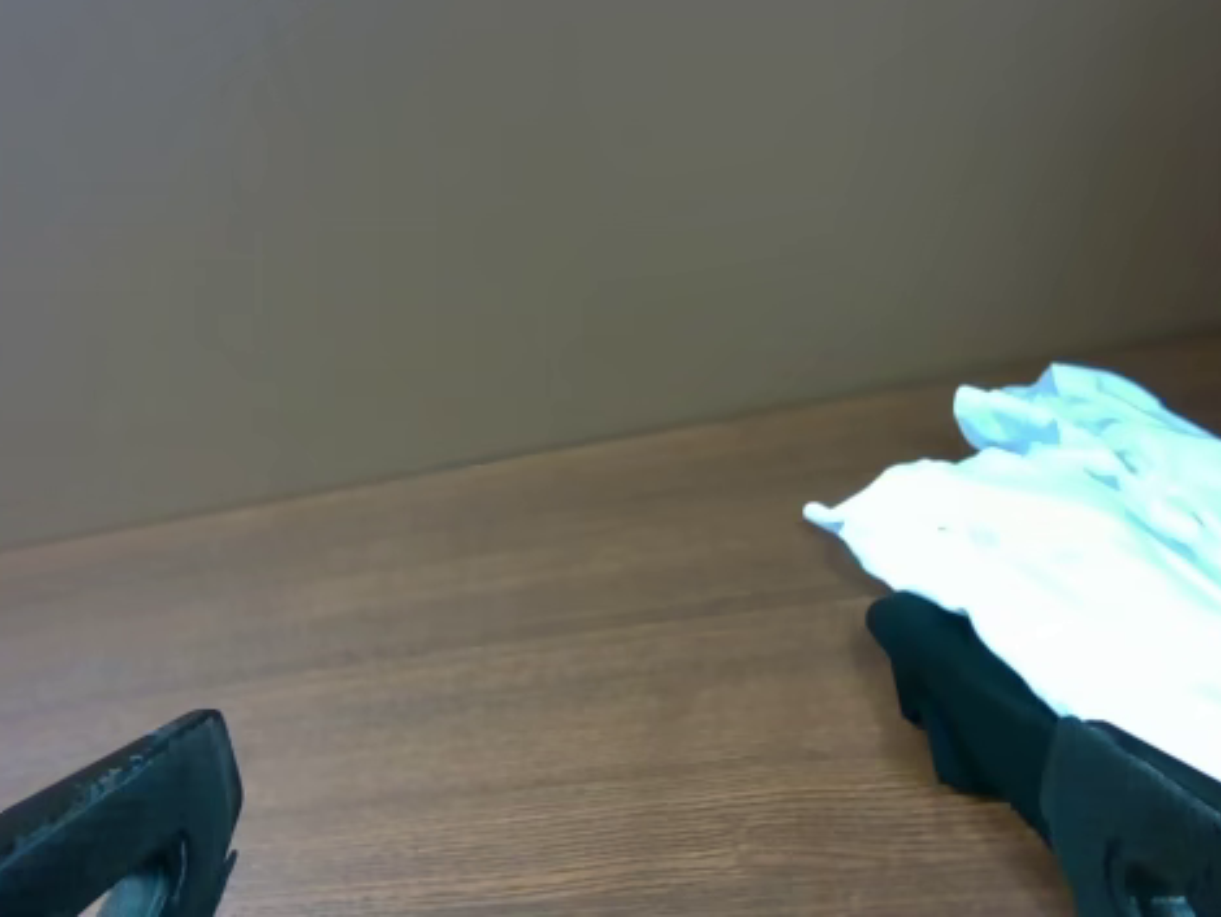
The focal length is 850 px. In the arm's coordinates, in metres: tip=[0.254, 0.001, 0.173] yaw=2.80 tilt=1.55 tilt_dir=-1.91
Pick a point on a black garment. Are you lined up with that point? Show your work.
Black garment: at (965, 697)
Where the gripper would land if lowered straight down: below the image
Error right in the image ≈ 0.080 m
Error up in the image ≈ 0.169 m
Image right, in the arm's axes = (cos(yaw), sin(yaw)) = (cos(2.80), sin(2.80)) = (-0.942, 0.335)
Image up, in the arm's axes = (-sin(yaw), cos(yaw)) = (-0.335, -0.942)
Move = error right × image right + error up × image up = 0.080 × (-0.942, 0.335) + 0.169 × (-0.335, -0.942) = (-0.132, -0.132) m
Goal = tip + move = (0.254, 0.001) + (-0.132, -0.132) = (0.122, -0.131) m
Distance to move = √((-0.132)² + (-0.132)²) = 0.187 m
Lined up (within 0.02 m)? 0.187 ≥ 0.02, so no
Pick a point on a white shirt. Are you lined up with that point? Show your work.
White shirt: at (1188, 567)
Where the gripper would land if lowered straight down: below the image
Error right in the image ≈ 0.193 m
Error up in the image ≈ 0.229 m
Image right, in the arm's axes = (cos(yaw), sin(yaw)) = (cos(2.80), sin(2.80)) = (-0.942, 0.335)
Image up, in the arm's axes = (-sin(yaw), cos(yaw)) = (-0.335, -0.942)
Move = error right × image right + error up × image up = 0.193 × (-0.942, 0.335) + 0.229 × (-0.335, -0.942) = (-0.259, -0.151) m
Goal = tip + move = (0.254, 0.001) + (-0.259, -0.151) = (-0.005, -0.150) m
Distance to move = √((-0.259)² + (-0.151)²) = 0.300 m
Lined up (within 0.02 m)? 0.300 ≥ 0.02, so no
